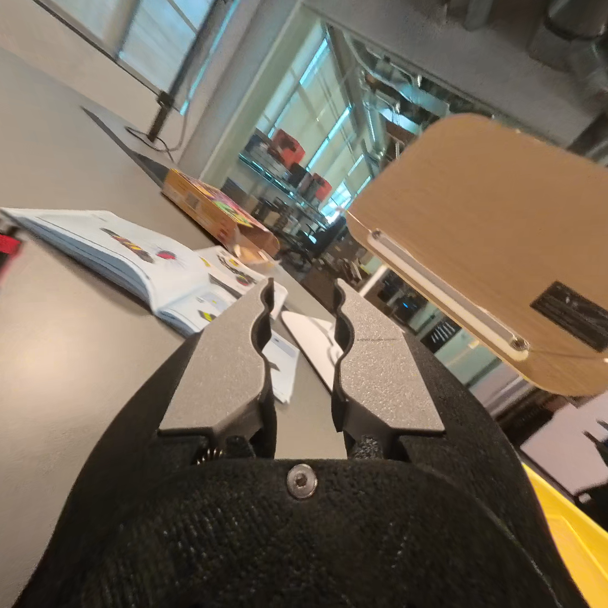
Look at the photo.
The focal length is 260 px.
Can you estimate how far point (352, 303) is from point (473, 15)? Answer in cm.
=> 329.2 cm
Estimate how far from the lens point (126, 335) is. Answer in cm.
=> 17.5 cm
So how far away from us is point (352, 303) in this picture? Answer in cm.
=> 11.1 cm
